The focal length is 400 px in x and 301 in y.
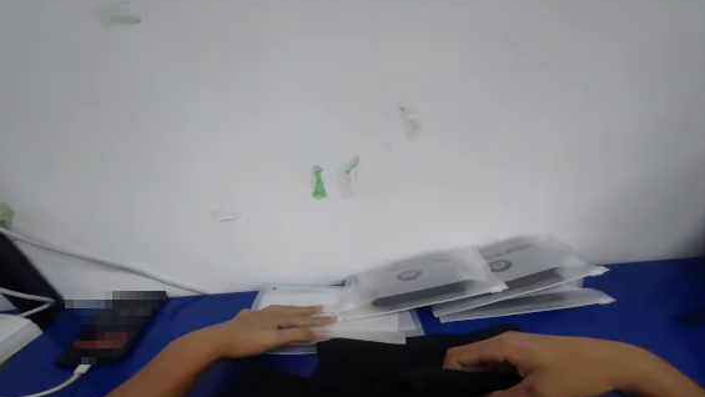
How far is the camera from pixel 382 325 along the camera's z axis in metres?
0.432

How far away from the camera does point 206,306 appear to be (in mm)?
544

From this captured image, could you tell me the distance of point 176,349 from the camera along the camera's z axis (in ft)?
1.063

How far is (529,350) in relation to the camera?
0.245 m

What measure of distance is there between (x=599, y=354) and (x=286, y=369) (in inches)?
11.03

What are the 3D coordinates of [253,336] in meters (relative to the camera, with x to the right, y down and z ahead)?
(-0.093, 0.169, 0.343)

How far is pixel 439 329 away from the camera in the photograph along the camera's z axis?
0.429m

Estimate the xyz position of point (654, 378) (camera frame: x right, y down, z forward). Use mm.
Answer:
(191, 146, 218)

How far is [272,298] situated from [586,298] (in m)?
0.389

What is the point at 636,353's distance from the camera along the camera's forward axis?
0.234 meters

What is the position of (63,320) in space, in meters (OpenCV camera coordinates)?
(-0.379, 0.210, 0.489)

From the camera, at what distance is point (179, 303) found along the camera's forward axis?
0.550 m

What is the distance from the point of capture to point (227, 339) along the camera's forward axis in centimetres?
33.4

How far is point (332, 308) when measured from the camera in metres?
0.481

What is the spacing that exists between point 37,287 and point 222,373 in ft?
1.115

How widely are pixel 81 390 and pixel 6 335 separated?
0.509 feet
